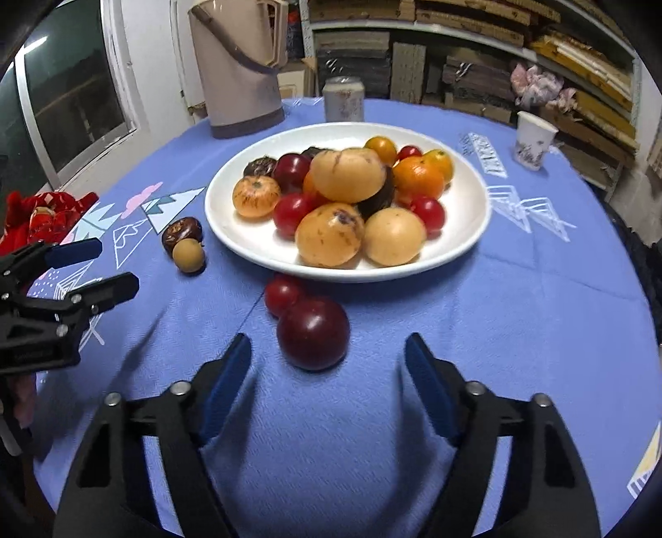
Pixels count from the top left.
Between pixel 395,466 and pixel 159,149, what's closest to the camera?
pixel 395,466
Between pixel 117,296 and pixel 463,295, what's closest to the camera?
pixel 117,296
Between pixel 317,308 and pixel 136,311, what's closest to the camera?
pixel 317,308
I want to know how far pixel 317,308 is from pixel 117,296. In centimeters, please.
12.4 cm
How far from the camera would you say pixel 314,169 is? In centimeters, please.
14.8 cm
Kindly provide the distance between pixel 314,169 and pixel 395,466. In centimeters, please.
17.4 cm
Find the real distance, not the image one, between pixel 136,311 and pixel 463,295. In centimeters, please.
25.8 cm
